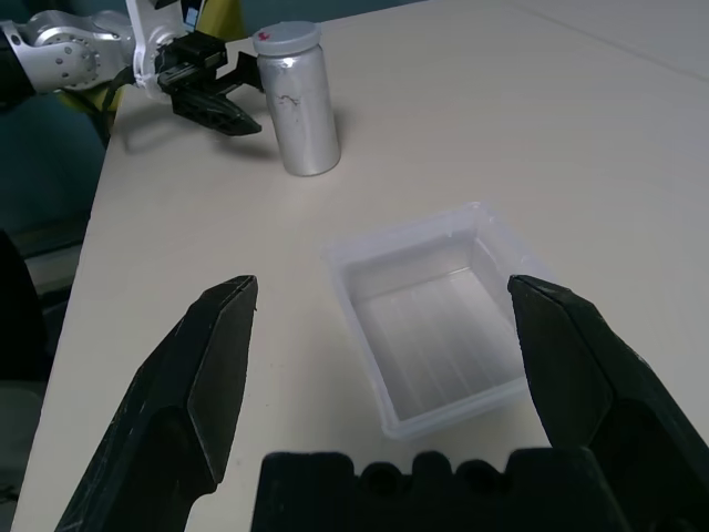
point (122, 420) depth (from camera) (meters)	0.070
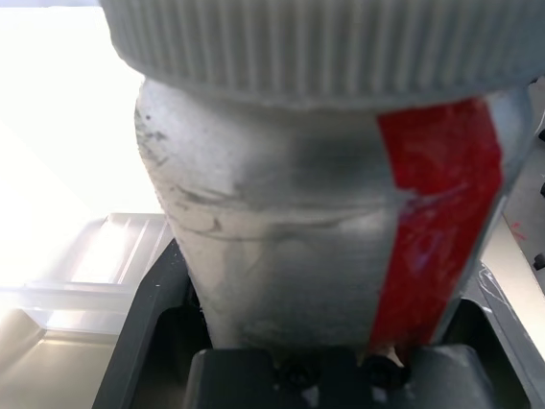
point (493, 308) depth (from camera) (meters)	0.074
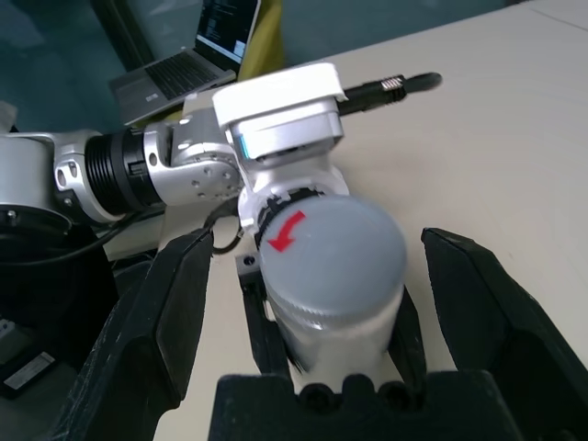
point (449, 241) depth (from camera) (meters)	0.107
